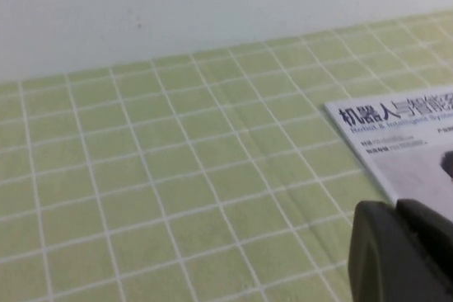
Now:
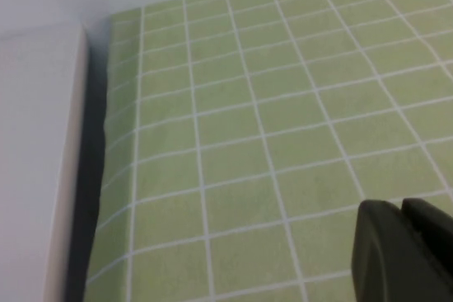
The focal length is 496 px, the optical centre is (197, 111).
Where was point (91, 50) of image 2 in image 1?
out of view
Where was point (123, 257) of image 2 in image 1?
out of view
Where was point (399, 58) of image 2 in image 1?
[185, 194]
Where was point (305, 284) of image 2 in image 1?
out of view
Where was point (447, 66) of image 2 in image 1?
[225, 207]
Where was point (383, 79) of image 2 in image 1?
[170, 221]
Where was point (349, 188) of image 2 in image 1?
out of view
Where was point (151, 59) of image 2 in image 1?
out of view
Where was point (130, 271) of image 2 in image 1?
out of view
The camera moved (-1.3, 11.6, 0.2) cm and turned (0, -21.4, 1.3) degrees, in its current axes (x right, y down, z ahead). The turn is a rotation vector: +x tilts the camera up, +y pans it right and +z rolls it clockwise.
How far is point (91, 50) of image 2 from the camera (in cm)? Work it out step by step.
Match in image 1: out of view, so can't triangulate
Depth ≈ 62.2 cm
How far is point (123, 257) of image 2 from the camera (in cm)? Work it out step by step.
Match in image 1: out of view, so can't triangulate
Depth ≈ 31.6 cm
